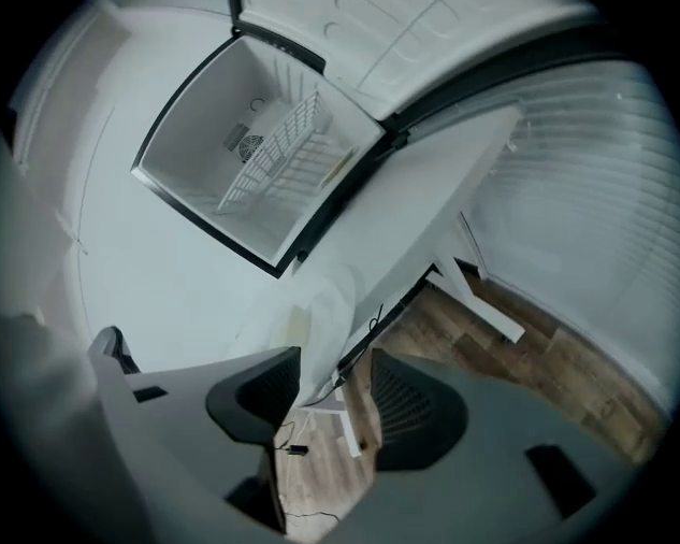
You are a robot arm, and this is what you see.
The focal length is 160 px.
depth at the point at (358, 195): 320 millimetres
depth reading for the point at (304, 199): 483 millimetres
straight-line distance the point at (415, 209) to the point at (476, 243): 619 millimetres
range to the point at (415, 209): 137 millimetres
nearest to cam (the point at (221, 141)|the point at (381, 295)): the point at (381, 295)
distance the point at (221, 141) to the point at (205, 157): 71 millimetres
